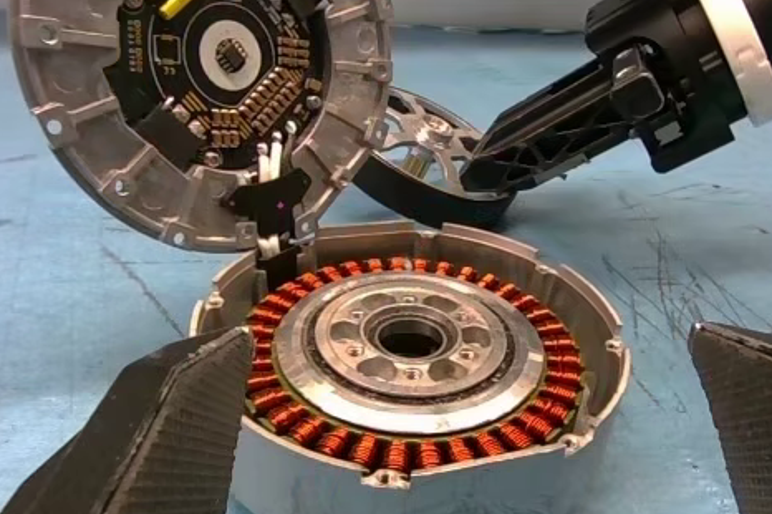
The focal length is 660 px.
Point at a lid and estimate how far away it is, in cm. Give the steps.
Position in the image: (201, 37)
Endpoints: (17, 72), (390, 72)
Apparent size = 390 - 17 = 373 px
Physical size ~ 8.9 cm
Depth = focal length * physical size / apparent size = 660 * 8.9 / 373 = 15.7 cm
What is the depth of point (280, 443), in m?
0.113
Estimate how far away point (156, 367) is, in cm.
8.1
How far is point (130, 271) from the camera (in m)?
0.211
